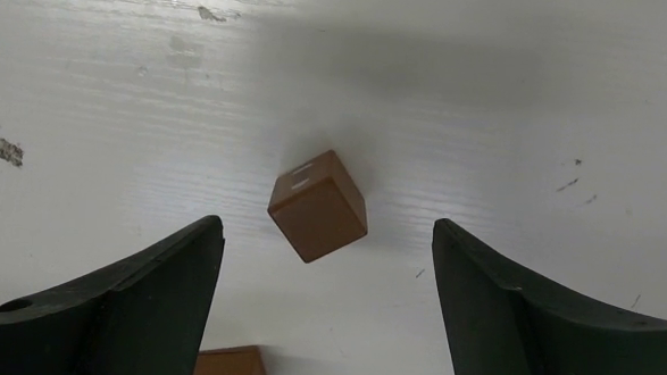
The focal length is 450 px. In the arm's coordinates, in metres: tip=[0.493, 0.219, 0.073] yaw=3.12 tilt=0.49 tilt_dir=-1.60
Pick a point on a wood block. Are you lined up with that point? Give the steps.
Wood block: pixel (316, 207)
Going straight down, the gripper lands at: (328, 197)
Gap right in the picture ≈ -0.005 m
Gap up in the picture ≈ -0.004 m
Picture right, in the arm's axes = (cos(yaw), sin(yaw)) = (cos(3.12), sin(3.12)) = (-1.000, 0.022)
Picture up, in the arm's axes = (-sin(yaw), cos(yaw)) = (-0.022, -1.000)
Move = gap right × picture right + gap up × picture up = -0.005 × (-1.000, 0.022) + (-0.004) × (-0.022, -1.000) = (0.005, 0.004) m
New position = tip + move = (0.493, 0.219) + (0.005, 0.004) = (0.498, 0.223) m
Length of the move = √(0.005² + 0.004²) = 0.006 m
Lined up (within 0.02 m)? 0.006 < 0.02, so yes
